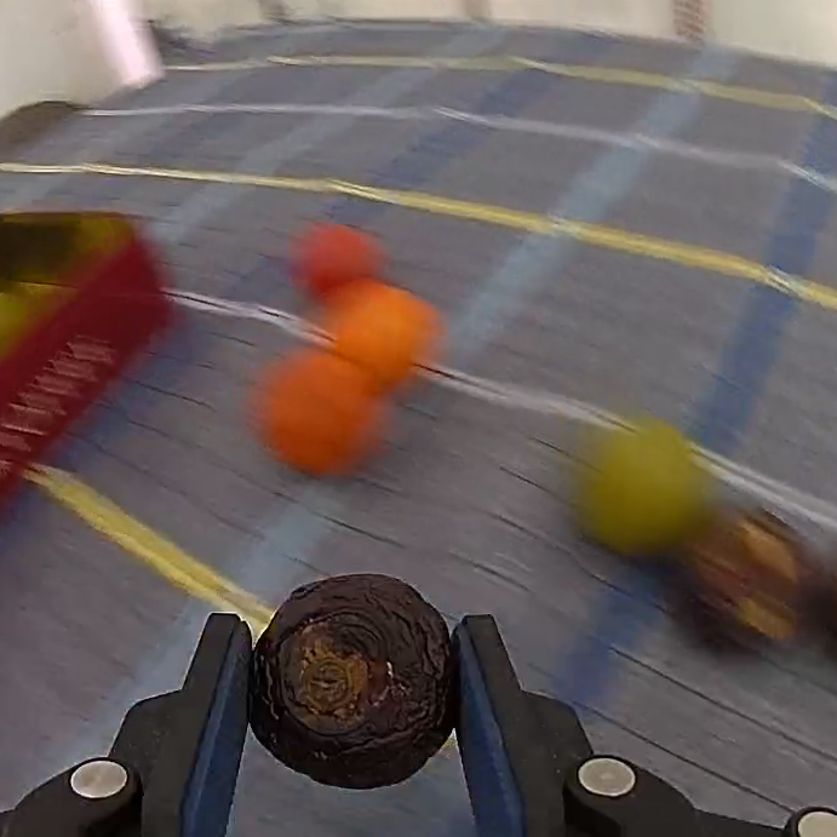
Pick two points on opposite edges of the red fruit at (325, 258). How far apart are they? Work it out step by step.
Physical size ≈ 3.6 cm
Edges: (293, 273), (373, 237)
Size in the image = sqrt((373 - 293)^2 + (273 - 237)^2) = 88 px
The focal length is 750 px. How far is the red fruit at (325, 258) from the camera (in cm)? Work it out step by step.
Depth = focal length * physical size / size in the image = 750 * 3.6 / 88 = 30.7 cm
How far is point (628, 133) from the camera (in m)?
0.37
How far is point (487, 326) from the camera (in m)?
0.28
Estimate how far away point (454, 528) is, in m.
0.21
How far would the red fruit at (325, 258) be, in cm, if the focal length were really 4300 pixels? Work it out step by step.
Depth = focal length * physical size / size in the image = 4300 * 3.6 / 88 = 175.9 cm
